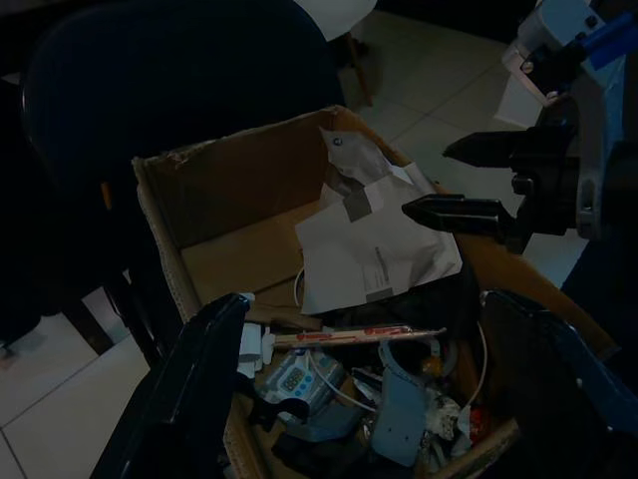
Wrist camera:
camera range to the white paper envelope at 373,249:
51 cm.
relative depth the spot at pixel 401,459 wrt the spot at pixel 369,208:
-13 cm.
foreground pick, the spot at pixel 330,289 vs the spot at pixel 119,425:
The spot at pixel 119,425.
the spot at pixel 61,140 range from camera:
46 cm.
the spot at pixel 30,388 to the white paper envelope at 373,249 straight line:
87 cm.
